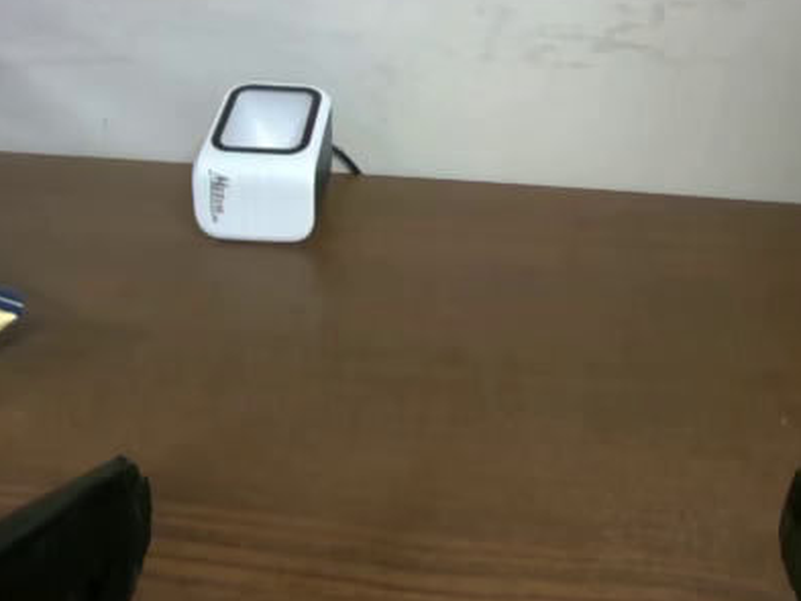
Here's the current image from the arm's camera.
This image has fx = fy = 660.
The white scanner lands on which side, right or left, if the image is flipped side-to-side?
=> right
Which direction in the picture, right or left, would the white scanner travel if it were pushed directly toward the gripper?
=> right
